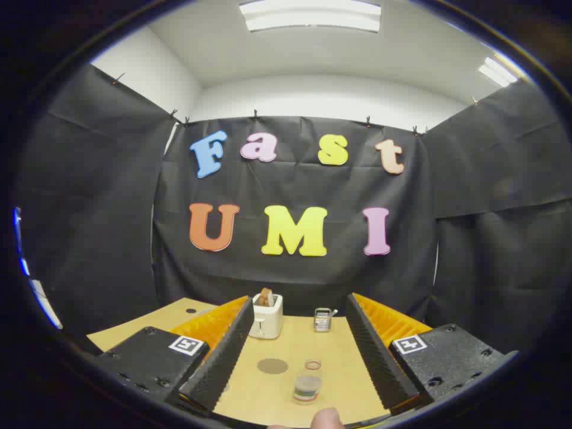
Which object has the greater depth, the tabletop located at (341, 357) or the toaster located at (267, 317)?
the toaster
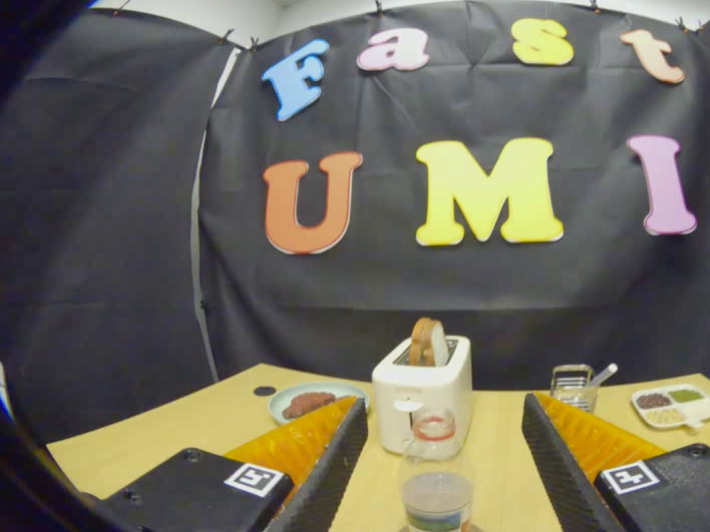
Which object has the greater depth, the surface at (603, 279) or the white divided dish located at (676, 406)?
the surface at (603, 279)
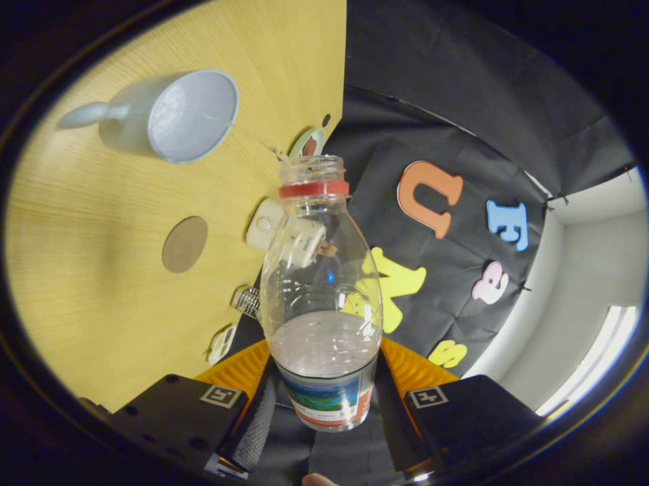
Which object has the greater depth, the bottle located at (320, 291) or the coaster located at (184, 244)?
the coaster
